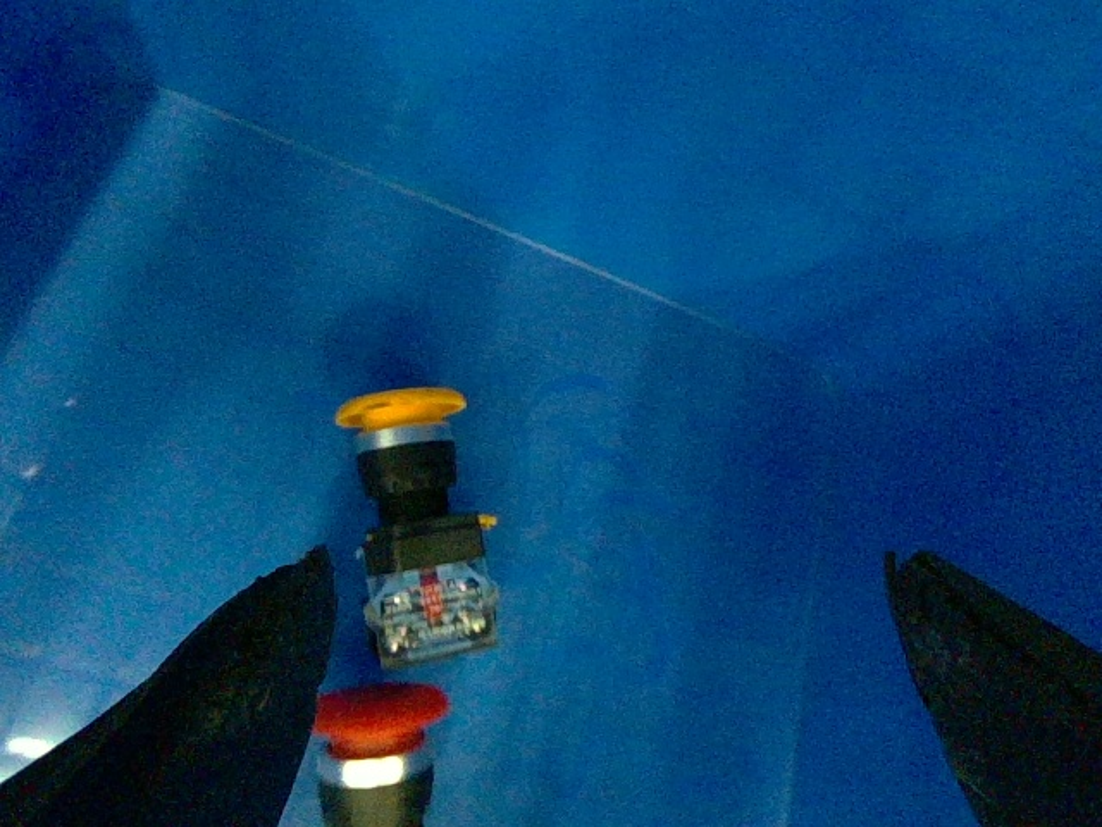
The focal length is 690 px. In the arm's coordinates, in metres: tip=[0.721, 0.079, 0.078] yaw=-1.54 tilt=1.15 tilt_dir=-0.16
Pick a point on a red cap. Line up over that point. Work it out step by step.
Red cap: at (369, 722)
Where the gripper would land: (425, 706)
Gap right in the image ≈ -0.013 m
Gap up in the image ≈ -0.006 m
Image right, in the arm's axes = (cos(yaw), sin(yaw)) = (cos(-1.54), sin(-1.54)) = (0.031, -1.000)
Image up, in the arm's axes = (-sin(yaw), cos(yaw)) = (1.000, 0.031)
Move = gap right × image right + gap up × image up = -0.013 × (0.031, -1.000) + (-0.006) × (1.000, 0.031) = (-0.006, 0.013) m
New position = tip + move = (0.721, 0.079) + (-0.006, 0.013) = (0.715, 0.092) m
Length of the move = √((-0.006)² + 0.013²) = 0.014 m
Lined up to begin with (within 0.02 m)? 0.014 < 0.02, so yes
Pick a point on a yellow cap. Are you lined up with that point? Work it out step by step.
Yellow cap: at (410, 405)
Where the gripper would land: (425, 706)
Gap right in the image ≈ -0.020 m
Gap up in the image ≈ 0.074 m
Image right, in the arm's axes = (cos(yaw), sin(yaw)) = (cos(-1.54), sin(-1.54)) = (0.031, -1.000)
Image up, in the arm's axes = (-sin(yaw), cos(yaw)) = (1.000, 0.031)
Move = gap right × image right + gap up × image up = -0.020 × (0.031, -1.000) + 0.074 × (1.000, 0.031) = (0.073, 0.022) m
New position = tip + move = (0.721, 0.079) + (0.073, 0.022) = (0.794, 0.101) m
Length of the move = √(0.073² + 0.022²) = 0.076 m
Lined up (within 0.02 m)? 0.076 ≥ 0.02, so no
